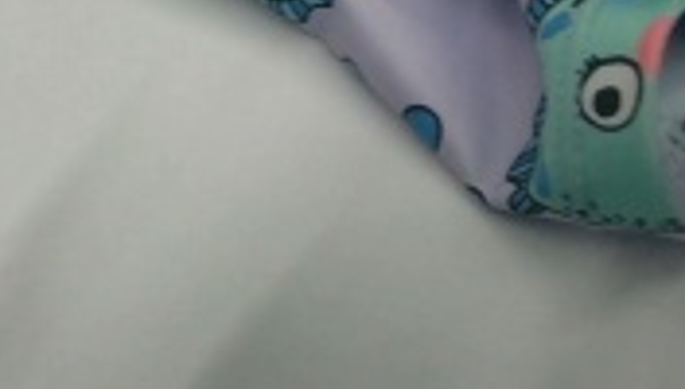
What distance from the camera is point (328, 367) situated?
12.1 centimetres

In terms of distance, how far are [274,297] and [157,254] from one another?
0.021 meters

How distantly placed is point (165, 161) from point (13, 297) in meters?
0.033

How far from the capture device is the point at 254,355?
0.123m

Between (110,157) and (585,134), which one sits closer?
(585,134)

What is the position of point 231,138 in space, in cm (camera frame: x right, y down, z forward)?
(-1.9, -1.0, 14.1)

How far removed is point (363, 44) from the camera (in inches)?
5.41

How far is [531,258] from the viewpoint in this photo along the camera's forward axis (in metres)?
0.125

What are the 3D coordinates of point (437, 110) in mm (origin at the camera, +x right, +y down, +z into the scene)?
(15, -13, 132)

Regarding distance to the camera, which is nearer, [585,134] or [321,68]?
[585,134]

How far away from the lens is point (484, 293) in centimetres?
12.3

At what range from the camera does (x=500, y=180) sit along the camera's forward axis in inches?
5.04

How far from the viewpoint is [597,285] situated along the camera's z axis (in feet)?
0.400

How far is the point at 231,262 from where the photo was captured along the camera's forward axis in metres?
0.130

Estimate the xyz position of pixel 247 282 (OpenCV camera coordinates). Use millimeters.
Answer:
(-15, 13, 128)

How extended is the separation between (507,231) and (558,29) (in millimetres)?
31

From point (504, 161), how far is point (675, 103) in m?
0.028

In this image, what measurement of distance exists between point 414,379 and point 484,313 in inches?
0.54

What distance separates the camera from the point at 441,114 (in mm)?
132

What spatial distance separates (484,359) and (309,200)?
0.036 m
